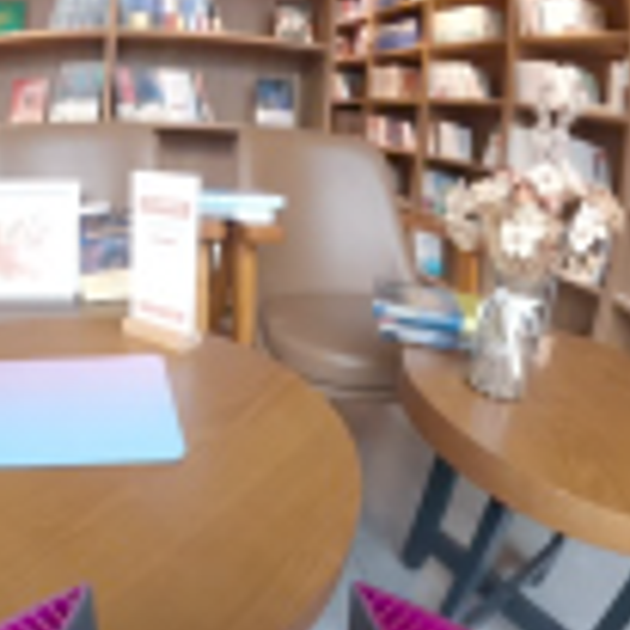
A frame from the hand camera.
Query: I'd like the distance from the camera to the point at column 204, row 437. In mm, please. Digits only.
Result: 464
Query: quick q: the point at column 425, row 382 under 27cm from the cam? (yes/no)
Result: no
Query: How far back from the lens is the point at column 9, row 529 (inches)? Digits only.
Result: 12.0
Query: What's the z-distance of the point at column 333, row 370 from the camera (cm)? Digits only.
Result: 93.9
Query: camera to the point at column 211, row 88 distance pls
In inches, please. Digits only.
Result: 85.8
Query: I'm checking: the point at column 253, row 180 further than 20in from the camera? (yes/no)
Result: yes
